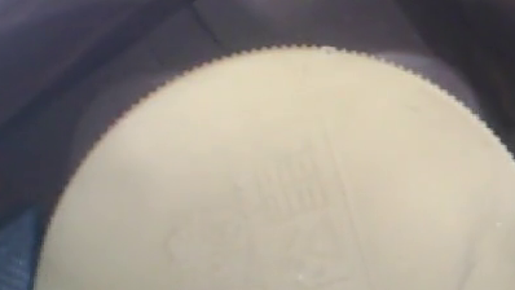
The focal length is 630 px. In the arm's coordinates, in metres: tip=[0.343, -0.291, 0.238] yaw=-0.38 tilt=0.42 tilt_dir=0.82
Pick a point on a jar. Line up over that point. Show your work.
Jar: at (294, 238)
Going straight down, the gripper lands at: (300, 249)
Gap right in the image ≈ -0.006 m
Gap up in the image ≈ 0.008 m
Image right, in the arm's axes = (cos(yaw), sin(yaw)) = (cos(-0.38), sin(-0.38)) = (0.929, -0.371)
Image up, in the arm's axes = (-sin(yaw), cos(yaw)) = (0.371, 0.929)
Move = gap right * image right + gap up * image up = -0.006 * (0.929, -0.371) + 0.008 * (0.371, 0.929) = (-0.003, 0.010) m
Target = tip + move = (0.343, -0.291) + (-0.003, 0.010) = (0.340, -0.281) m
Distance to move = sqrt((-0.003)^2 + 0.010^2) = 0.010 m
Already lined up (within 0.02 m)? 0.010 < 0.02, so yes
